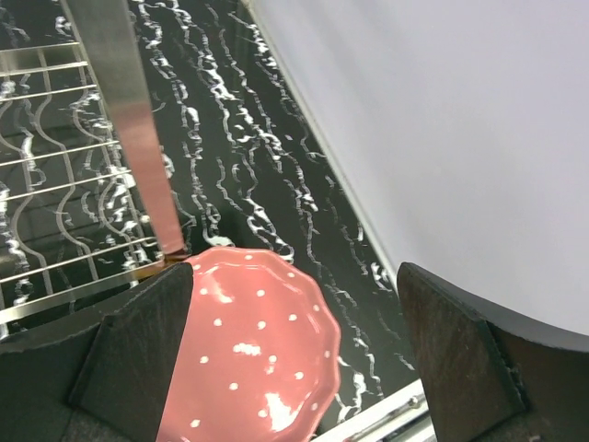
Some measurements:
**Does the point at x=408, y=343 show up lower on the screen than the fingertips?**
Yes

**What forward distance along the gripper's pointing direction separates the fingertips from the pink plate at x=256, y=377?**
2.6cm

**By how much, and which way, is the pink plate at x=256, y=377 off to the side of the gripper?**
Left by 3.7cm

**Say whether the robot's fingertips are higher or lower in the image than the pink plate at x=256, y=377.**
Higher

